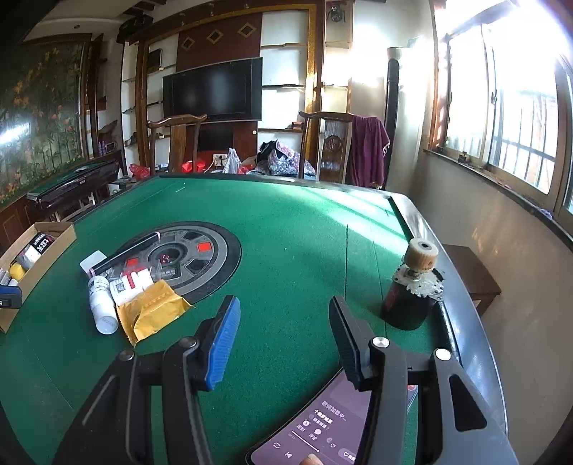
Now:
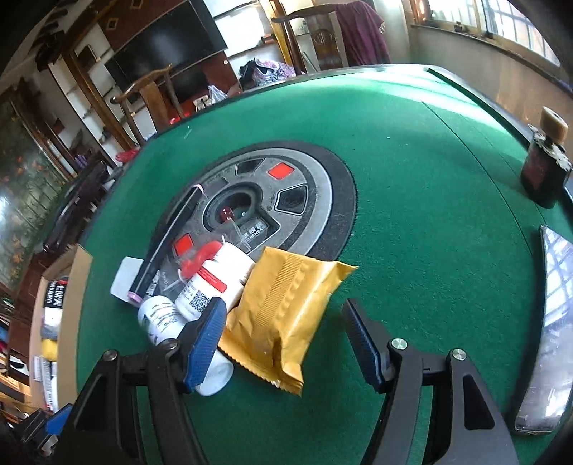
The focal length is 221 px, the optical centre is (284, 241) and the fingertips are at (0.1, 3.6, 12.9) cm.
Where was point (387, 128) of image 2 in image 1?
[293, 241]
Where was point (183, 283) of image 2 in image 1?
[119, 278]
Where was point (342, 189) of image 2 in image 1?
[225, 271]
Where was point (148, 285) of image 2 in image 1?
[102, 271]
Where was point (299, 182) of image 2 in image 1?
[207, 257]
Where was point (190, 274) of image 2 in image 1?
[124, 275]
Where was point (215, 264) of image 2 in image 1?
[136, 276]
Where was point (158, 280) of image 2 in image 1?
[109, 273]
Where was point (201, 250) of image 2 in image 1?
[137, 268]
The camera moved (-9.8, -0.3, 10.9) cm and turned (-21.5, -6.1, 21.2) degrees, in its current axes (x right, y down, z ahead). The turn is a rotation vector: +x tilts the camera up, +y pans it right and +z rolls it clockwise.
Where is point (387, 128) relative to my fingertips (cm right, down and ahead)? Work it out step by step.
Same point in image 1: (293, 241)
Lens distortion: too large to triangulate
Estimated depth ≈ 21.6 cm
Right of the camera ≈ 12.2 cm
Down from the camera ≈ -13.5 cm
From the fingertips = (right, down, depth) - fingertips = (12.2, -13.5, 21.6) - (0.1, 3.6, 12.9) = (12.1, -17.1, 8.7) cm
Between the fingers? no
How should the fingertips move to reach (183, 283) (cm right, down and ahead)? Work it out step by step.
Same point in image 1: (119, 278)
Lens distortion: too large to triangulate
Estimated depth ≈ 16.9 cm
Right of the camera ≈ -8.5 cm
Down from the camera ≈ 3.5 cm
From the fingertips = (right, down, depth) - fingertips = (-8.5, 3.5, 16.9) - (0.1, 3.6, 12.9) = (-8.6, -0.1, 4.0) cm
Between the fingers? no
